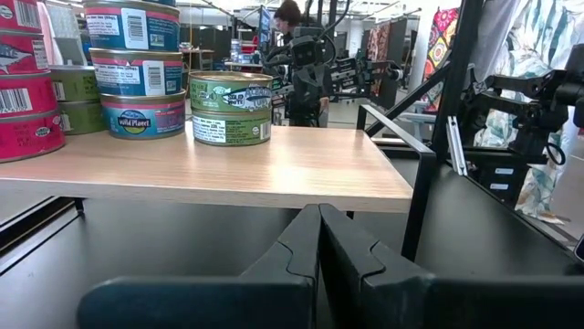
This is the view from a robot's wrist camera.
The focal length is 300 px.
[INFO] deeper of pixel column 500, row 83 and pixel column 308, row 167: Pixel column 500, row 83
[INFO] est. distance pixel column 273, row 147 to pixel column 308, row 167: 6.1 cm
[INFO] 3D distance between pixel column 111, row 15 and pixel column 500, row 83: 89.4 cm
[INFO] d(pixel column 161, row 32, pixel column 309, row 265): 29.8 cm
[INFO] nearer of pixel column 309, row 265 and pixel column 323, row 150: Pixel column 309, row 265
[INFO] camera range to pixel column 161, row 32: 28.3 cm
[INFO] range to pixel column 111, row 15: 25.4 cm
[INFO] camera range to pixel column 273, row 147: 29.9 cm
